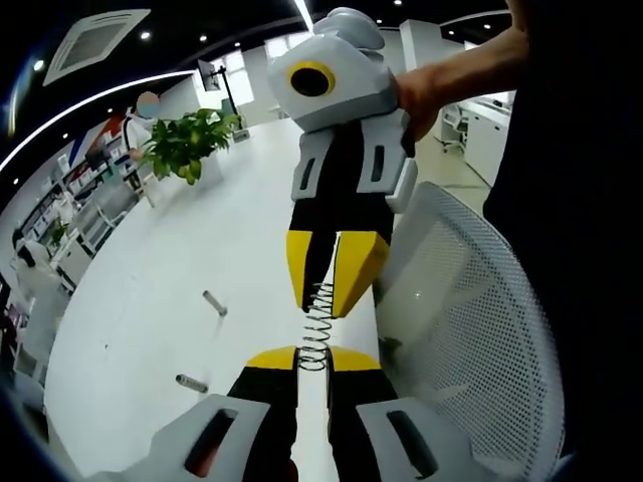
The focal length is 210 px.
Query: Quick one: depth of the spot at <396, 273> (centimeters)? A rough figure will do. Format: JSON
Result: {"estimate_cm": 30}
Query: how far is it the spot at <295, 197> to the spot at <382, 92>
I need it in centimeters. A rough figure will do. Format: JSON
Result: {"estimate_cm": 9}
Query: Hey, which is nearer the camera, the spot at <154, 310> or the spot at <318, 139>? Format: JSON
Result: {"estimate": "spot at <318, 139>"}
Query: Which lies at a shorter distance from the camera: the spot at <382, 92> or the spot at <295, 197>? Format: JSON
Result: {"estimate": "spot at <382, 92>"}
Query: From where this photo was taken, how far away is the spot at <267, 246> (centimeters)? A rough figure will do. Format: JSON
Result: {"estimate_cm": 41}
